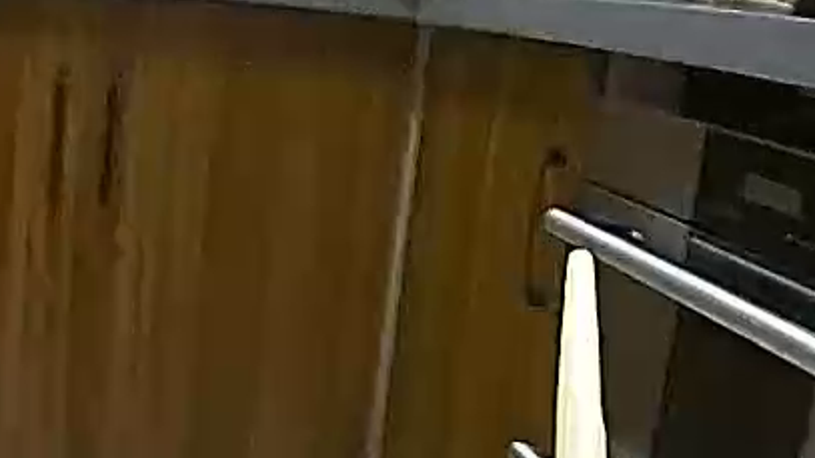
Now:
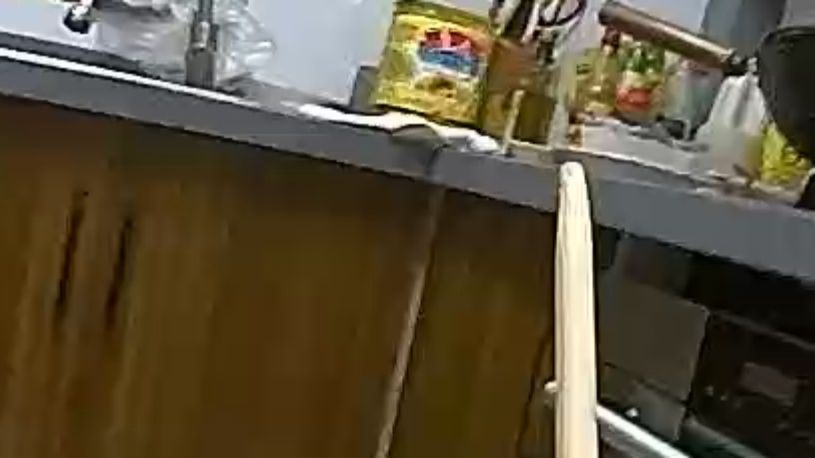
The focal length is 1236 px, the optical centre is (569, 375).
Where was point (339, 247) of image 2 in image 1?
[331, 95]
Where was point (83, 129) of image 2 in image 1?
[62, 6]
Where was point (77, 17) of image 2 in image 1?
out of view
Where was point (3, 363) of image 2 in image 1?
[2, 248]
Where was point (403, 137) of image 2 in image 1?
out of view
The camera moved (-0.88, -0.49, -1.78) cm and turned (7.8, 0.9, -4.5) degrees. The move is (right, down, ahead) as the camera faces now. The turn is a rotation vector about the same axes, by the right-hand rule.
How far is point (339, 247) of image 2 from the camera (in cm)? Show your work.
Same point in image 1: (331, 95)
Lens distortion: too large to triangulate
Depth ≈ 148.7 cm
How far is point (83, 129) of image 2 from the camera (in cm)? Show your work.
Same point in image 1: (62, 6)
Lens distortion: too large to triangulate
Depth ≈ 132.7 cm
